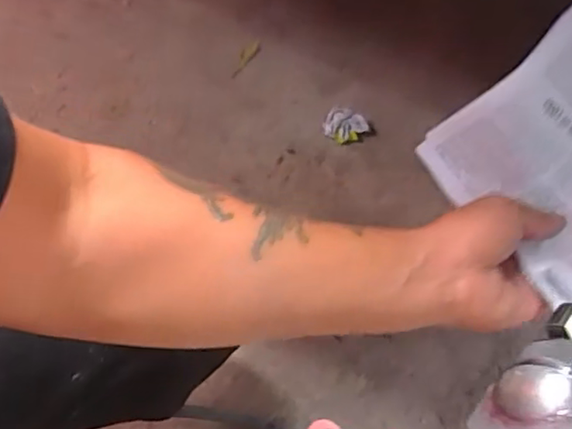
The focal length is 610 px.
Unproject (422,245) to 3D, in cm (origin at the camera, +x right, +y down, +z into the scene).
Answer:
(7.9, 1.9, 36.8)

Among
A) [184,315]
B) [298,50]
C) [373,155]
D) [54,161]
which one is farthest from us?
[298,50]

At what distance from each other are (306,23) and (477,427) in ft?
2.857

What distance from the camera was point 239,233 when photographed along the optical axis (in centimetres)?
30.3

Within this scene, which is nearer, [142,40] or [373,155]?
[373,155]

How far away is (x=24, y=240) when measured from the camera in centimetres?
24.3

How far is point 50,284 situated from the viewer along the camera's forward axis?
10.24 inches

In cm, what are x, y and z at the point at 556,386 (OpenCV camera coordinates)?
(7.2, 4.7, 17.2)

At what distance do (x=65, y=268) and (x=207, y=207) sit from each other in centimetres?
7.6

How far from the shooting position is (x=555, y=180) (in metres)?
0.424

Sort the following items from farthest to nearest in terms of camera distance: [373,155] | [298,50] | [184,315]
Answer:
[298,50] > [373,155] > [184,315]

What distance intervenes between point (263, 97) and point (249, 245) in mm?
673

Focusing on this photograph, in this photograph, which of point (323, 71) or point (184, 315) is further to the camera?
point (323, 71)

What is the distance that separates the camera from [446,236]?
37.5cm

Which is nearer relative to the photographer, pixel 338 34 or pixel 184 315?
pixel 184 315

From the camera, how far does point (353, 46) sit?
977mm

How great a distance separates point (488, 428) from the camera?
0.174 metres

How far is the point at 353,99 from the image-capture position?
0.890 metres

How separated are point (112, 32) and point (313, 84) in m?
0.373

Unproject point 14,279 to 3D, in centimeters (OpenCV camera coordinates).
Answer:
(-11.7, 2.8, 25.2)

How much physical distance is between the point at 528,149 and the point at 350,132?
16.97 inches

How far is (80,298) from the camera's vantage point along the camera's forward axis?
0.269 m

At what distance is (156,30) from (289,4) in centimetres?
23.4
